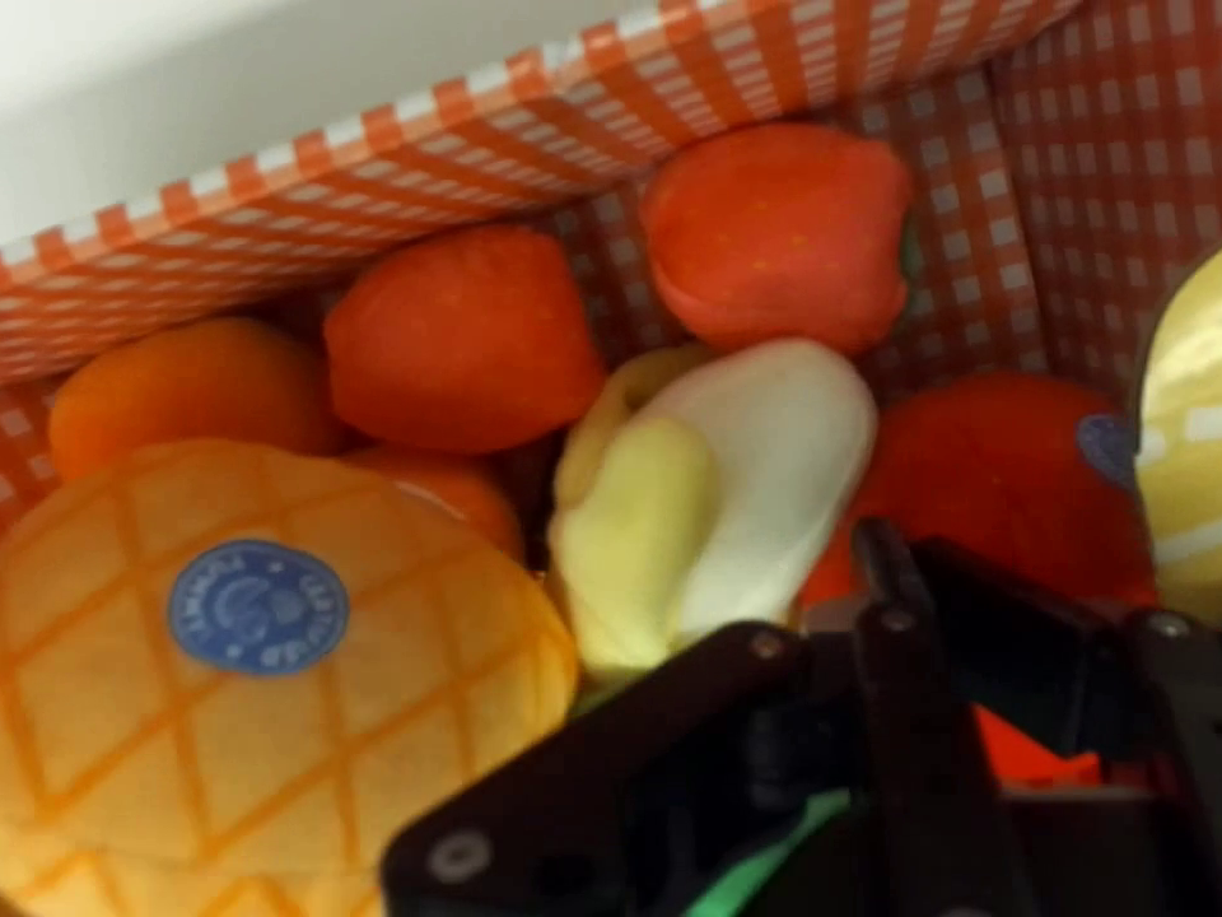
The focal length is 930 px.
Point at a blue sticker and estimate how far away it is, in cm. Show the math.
Pixel: (260, 596)
Opposite edges: (245, 672), (271, 542)
Apparent size = sqrt((271 - 245)^2 + (672 - 542)^2) = 133 px
Physical size ≈ 2.0 cm
Depth = focal length * physical size / apparent size = 930 * 2.0 / 133 = 14.0 cm
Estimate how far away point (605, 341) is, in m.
0.23
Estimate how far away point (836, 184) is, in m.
0.18
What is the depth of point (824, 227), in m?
0.18
